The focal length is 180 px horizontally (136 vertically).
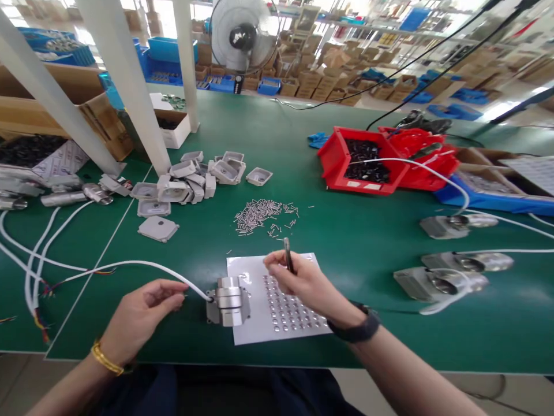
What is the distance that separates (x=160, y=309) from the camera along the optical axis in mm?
215

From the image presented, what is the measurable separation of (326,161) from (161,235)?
1.826 feet

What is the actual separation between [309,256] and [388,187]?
339 millimetres

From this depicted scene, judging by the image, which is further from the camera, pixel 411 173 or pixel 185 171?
pixel 411 173

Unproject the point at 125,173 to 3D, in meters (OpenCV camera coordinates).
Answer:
(-0.431, -0.133, 0.421)

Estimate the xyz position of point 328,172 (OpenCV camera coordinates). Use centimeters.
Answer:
(14.6, -14.1, 58.4)

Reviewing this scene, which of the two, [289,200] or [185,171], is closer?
[185,171]

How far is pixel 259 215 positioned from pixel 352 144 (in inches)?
16.38

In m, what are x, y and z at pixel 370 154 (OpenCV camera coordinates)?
(0.264, -0.211, 0.606)

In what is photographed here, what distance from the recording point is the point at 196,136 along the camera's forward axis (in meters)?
0.573

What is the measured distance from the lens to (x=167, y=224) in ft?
1.077

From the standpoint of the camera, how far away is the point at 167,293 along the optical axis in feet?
0.825

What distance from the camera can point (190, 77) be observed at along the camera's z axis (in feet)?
1.380

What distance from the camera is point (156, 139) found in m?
0.289

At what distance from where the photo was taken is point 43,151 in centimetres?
27.1

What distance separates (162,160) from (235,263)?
1.066ft

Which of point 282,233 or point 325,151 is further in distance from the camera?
point 325,151

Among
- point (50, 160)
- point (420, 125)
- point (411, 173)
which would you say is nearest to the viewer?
point (50, 160)

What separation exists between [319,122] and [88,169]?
3.525ft

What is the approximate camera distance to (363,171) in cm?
56.3

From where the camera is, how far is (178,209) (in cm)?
38.3

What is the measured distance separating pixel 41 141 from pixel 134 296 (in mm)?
500

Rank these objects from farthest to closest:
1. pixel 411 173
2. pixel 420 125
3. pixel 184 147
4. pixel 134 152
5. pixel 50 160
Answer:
pixel 420 125
pixel 411 173
pixel 184 147
pixel 134 152
pixel 50 160
